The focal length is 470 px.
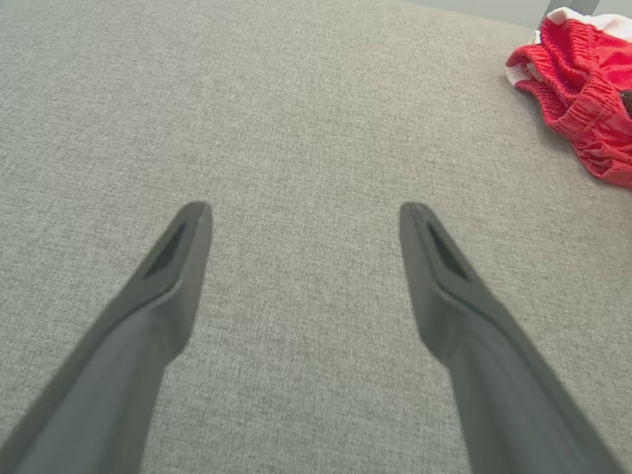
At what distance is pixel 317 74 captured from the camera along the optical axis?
308 millimetres

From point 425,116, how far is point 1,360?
253 millimetres

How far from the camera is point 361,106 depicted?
28.9 centimetres

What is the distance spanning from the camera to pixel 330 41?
346 mm

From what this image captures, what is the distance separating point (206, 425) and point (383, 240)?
0.111 meters

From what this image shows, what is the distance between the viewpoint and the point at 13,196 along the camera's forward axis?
0.208 meters

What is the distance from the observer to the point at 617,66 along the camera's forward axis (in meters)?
0.311

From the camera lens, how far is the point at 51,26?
0.318m

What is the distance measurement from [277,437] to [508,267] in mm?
131

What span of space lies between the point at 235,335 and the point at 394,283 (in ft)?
0.240

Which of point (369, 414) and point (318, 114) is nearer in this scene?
point (369, 414)

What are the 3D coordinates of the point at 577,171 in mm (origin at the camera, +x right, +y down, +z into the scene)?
(154, -39, 282)

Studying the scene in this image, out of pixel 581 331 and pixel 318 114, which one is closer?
pixel 581 331

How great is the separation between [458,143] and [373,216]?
3.41 inches

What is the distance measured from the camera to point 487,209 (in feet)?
0.820

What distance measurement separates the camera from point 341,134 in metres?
0.268

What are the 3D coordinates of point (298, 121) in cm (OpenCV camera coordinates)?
(-1.0, -6.8, 27.1)

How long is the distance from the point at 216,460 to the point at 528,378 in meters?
0.131

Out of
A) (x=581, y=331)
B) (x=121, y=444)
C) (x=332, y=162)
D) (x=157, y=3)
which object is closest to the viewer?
(x=121, y=444)

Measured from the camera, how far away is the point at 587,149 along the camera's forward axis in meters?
0.279

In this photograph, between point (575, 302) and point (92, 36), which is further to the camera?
point (92, 36)

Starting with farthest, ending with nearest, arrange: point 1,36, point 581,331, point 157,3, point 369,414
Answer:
point 157,3 → point 1,36 → point 581,331 → point 369,414

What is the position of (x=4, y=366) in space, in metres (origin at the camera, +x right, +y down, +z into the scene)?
(-0.114, 0.047, 0.168)
